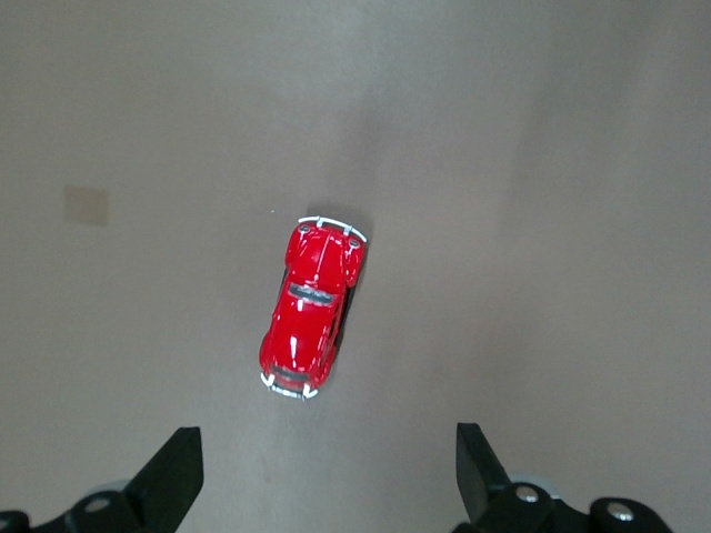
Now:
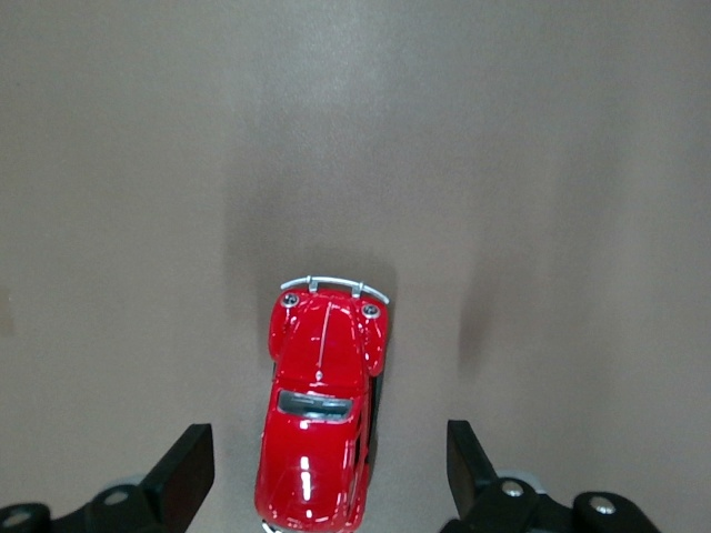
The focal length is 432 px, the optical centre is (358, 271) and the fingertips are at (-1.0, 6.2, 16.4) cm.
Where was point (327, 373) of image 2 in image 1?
[321, 277]
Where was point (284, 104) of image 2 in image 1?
[319, 101]
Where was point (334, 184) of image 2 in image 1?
[343, 160]
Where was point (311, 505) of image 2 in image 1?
[297, 359]
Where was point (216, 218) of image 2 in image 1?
[260, 168]
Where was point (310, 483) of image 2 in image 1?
[299, 343]
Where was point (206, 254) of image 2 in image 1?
[250, 191]
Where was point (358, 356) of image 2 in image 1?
[341, 272]
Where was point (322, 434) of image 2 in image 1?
[312, 311]
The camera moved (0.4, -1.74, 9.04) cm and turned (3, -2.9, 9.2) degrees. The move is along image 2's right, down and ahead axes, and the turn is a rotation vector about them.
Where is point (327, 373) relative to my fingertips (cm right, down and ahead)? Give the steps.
Same point in image 1: (321, 277)
Lens distortion: small
Without the rotation = (321, 277) rotated by (-3, 2.9, -9.2) degrees = (346, 304)
Parallax in y = 304 - 373 = -69 px
Pixels from centre = 304 - 271 = 33 px
Depth = (focal length · move down - pixels from centre · move ahead) / parallax = (432 · (-1.74) - 33 · 9.04) / (-69) = (-751.68 - 298.32) / (-69) = -1050 / (-69) = 15.2 cm
Right of the camera = (x - centre x) · depth / focal length = (327 - 358) · 15.2 / 432 = -1.1 cm
Down from the camera = (y - centre y) · depth / focal length = (373 - 271) · 15.2 / 432 = 3.6 cm
From the fingertips = (right, down, depth) - fingertips = (-1.1, 3.6, 15.2) - (-1.0, 6.2, 16.4) = (-0.1, -2.6, -1.2) cm
Would closing now pinch that exact spot? no
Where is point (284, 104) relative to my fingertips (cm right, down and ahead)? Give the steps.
Same point in image 1: (319, 101)
Lens distortion: small
Without the rotation = (319, 101) rotated by (-3, 2.9, -9.2) degrees = (317, 134)
Parallax in x = 317 - 284 = 33 px
Pixels from centre = 317 - 358 = -41 px
Depth = (focal length · move right - pixels from centre · move ahead) / parallax = (432 · 0.4 - (-41) · 9.04) / 33 = (172.8 - (-370.64)) / 33 = 543.44 / 33 = 16.5 cm
Right of the camera = (x - centre x) · depth / focal length = (284 - 358) · 16.5 / 432 = -2.8 cm
Down from the camera = (y - centre y) · depth / focal length = (104 - 271) · 16.5 / 432 = -6.4 cm
From the fingertips = (right, down, depth) - fingertips = (-2.8, -6.4, 16.5) - (-1.0, 6.2, 16.4) = (-1.8, -12.6, 0.1) cm
Would closing now pinch that exact spot? no
